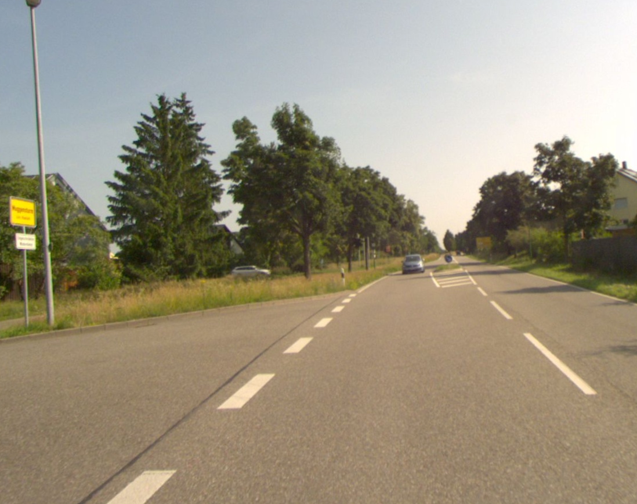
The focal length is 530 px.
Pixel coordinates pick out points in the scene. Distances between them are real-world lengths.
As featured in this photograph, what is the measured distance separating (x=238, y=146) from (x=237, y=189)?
2520mm

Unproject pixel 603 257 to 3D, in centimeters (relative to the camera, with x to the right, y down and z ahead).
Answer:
(1343, 27, 2288)

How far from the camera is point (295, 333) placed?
11529 millimetres

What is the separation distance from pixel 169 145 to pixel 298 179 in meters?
14.9

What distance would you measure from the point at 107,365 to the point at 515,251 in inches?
2071

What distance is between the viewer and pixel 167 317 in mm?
15070

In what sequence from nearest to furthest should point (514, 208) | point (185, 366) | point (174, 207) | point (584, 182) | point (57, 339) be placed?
point (185, 366) < point (57, 339) < point (584, 182) < point (174, 207) < point (514, 208)

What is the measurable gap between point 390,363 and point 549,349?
2519 millimetres

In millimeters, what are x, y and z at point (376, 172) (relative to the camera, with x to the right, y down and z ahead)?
(6050, -7689, 51165)

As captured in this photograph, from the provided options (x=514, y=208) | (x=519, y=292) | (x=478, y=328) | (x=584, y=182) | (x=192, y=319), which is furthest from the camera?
(x=514, y=208)

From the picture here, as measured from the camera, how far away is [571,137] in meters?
34.5

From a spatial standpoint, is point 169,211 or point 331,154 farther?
point 169,211

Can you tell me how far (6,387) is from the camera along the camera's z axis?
852 centimetres

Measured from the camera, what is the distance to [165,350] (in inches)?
419

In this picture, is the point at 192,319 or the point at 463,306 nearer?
the point at 463,306

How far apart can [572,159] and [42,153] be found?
1170 inches

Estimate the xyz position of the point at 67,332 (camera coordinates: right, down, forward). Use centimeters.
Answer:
(-574, 190, 1365)

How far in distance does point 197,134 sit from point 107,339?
3374cm

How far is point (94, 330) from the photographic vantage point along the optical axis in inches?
548

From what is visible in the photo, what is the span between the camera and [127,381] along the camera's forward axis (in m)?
7.95

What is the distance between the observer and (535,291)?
16834 mm

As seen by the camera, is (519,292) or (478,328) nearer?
(478,328)

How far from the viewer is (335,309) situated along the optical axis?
52.9 feet
